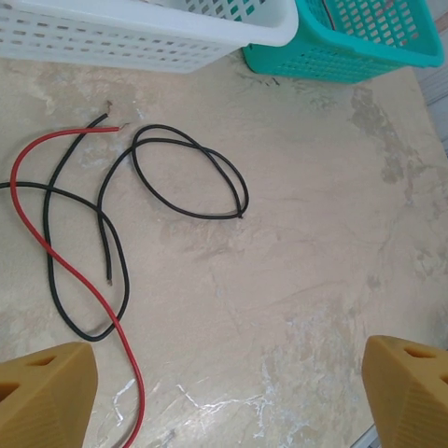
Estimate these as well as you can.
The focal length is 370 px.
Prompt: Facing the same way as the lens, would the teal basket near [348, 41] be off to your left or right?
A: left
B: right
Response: B

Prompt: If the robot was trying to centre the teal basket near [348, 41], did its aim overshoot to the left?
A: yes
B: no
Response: A

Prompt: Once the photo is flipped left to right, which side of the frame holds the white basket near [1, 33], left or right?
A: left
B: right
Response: B

